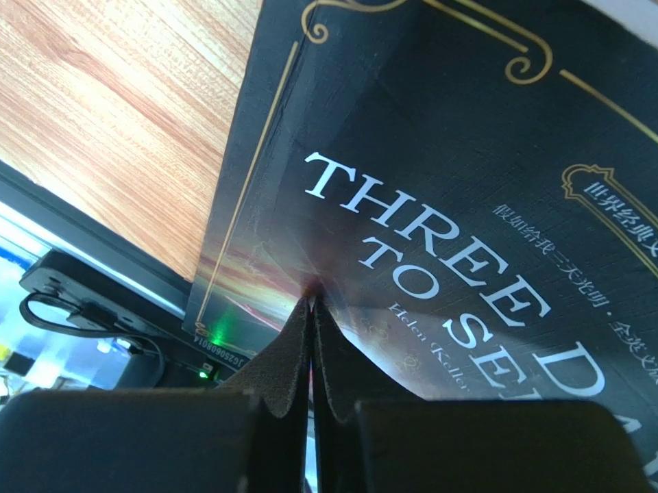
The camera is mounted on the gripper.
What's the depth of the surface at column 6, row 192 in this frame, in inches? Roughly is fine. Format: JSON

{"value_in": 7}

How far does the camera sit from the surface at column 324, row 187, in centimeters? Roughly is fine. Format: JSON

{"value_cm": 10}

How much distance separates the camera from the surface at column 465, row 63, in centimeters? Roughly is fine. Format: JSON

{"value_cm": 7}

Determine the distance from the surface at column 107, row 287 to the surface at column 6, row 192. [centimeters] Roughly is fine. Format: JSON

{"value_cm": 6}

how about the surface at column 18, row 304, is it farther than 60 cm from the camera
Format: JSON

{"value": false}

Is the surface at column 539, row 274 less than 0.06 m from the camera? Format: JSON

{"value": false}

